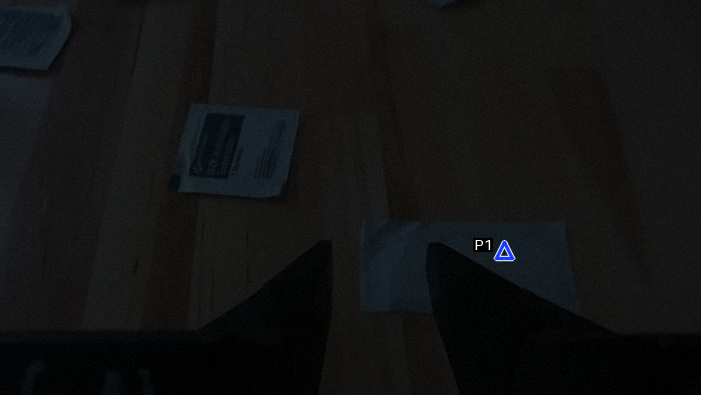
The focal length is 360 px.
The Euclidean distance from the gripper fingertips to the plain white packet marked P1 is 8.2 cm.
